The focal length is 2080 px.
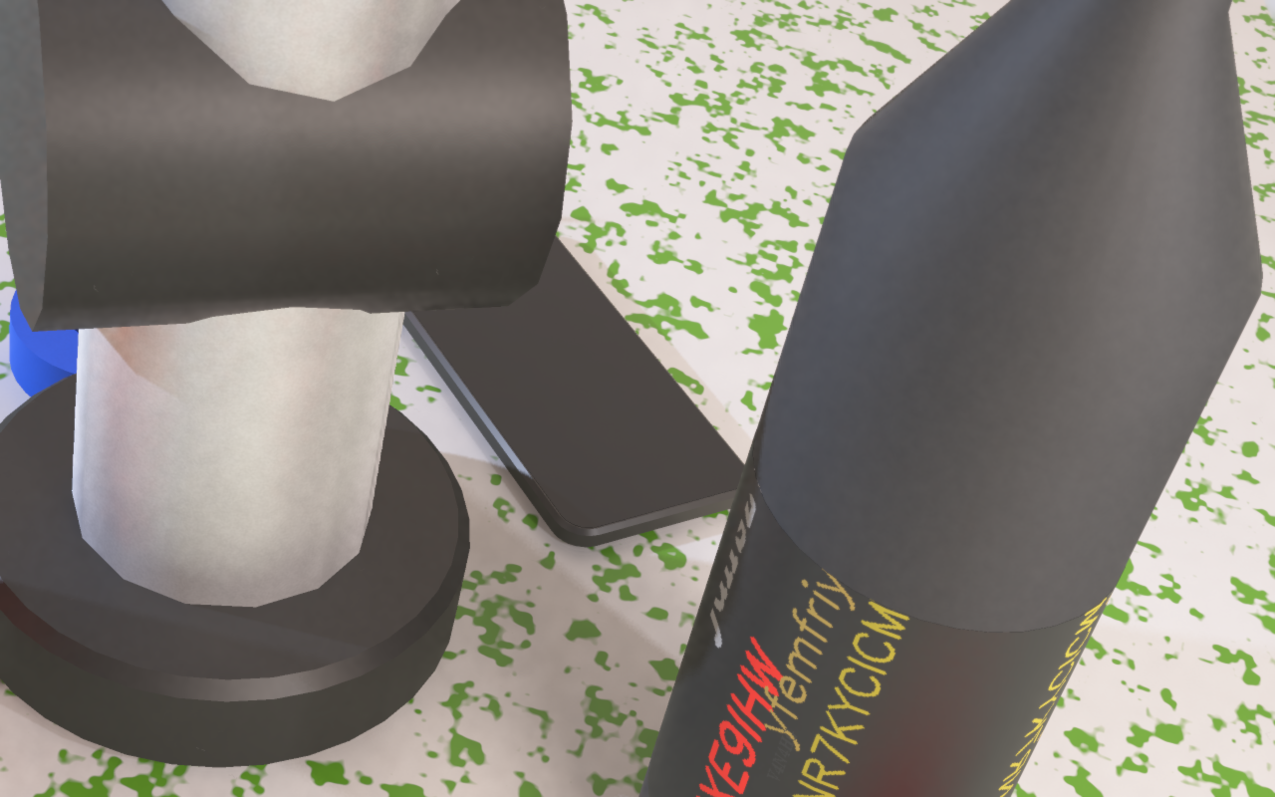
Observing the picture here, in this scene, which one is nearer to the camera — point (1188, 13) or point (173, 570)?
point (1188, 13)

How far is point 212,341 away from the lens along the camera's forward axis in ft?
1.646

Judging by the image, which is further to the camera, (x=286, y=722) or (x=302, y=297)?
(x=286, y=722)

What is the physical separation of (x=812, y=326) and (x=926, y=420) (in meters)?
0.036

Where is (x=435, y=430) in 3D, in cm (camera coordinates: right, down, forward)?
(-6.6, 1.1, 68.6)

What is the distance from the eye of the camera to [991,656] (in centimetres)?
44.5

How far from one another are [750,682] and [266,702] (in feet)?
0.471

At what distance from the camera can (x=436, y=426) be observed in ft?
2.255

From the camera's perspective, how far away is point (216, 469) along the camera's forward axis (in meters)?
0.529

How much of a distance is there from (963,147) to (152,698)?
27.0cm

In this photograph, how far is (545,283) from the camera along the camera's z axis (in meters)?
0.745

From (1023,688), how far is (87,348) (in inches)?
9.88

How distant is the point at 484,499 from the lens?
26.21 inches

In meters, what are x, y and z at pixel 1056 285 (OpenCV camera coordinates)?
(0.078, -0.021, 0.387)

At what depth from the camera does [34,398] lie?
23.93 inches

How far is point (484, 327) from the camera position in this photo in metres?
0.719

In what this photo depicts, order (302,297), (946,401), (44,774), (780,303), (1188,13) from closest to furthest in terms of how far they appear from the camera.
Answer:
(1188,13), (946,401), (302,297), (44,774), (780,303)

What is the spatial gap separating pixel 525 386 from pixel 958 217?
324 millimetres

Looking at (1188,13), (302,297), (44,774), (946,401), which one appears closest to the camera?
(1188,13)

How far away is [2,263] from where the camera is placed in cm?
70.5

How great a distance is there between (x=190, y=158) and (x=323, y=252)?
4.1 centimetres

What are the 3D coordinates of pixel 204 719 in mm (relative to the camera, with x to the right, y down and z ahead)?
(-114, 84, 546)
